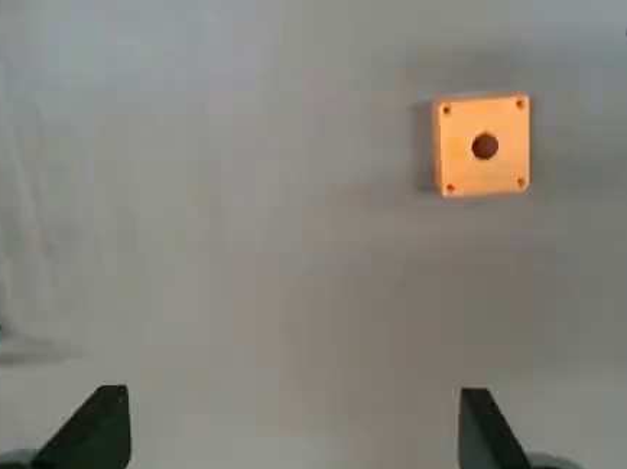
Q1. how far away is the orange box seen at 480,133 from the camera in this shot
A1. About 17.7 inches.

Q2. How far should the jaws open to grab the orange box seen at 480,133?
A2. Close to 3.0 inches.

